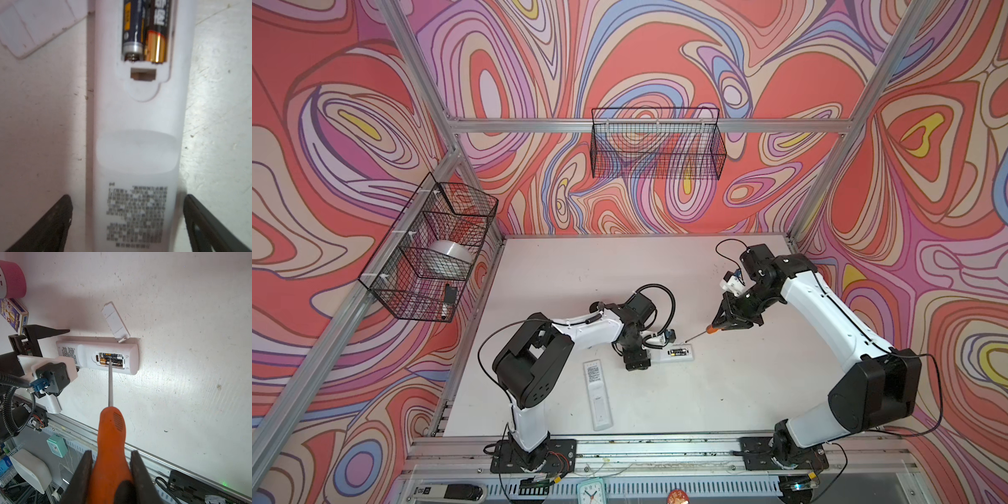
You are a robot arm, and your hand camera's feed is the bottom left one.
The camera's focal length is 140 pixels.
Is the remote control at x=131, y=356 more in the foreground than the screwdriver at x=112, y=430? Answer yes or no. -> No
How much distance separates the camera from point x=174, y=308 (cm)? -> 19.6 cm
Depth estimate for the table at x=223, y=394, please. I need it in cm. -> 21.7 cm
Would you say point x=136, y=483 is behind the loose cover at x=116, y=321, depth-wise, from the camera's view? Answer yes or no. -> No
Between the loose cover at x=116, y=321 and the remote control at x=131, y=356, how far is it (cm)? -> 6.1 cm
